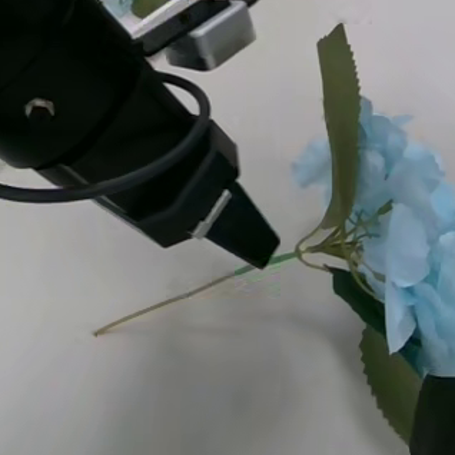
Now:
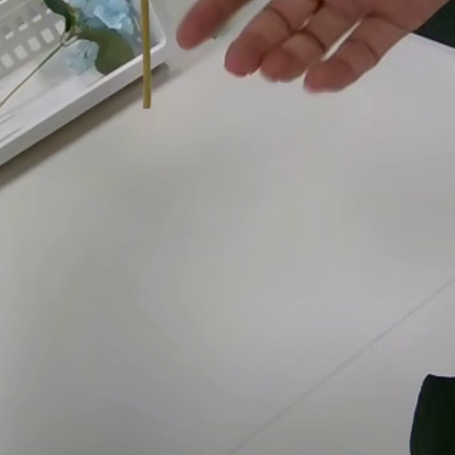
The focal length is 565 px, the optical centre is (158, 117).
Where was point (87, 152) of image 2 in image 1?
hidden
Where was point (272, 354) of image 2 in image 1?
hidden
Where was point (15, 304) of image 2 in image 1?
[66, 253]
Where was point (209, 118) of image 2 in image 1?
[256, 55]
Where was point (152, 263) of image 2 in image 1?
hidden
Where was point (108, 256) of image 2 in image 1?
hidden
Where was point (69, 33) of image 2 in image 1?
out of view
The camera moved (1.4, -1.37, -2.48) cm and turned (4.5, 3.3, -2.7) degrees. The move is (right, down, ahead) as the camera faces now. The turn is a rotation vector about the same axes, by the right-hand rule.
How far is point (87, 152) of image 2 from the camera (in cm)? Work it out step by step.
Same point in image 1: hidden, so can't triangulate
Depth by eye ≈ 65.9 cm
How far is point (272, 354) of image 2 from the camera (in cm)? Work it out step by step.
Same point in image 1: hidden, so can't triangulate
Depth by eye ≈ 38.0 cm
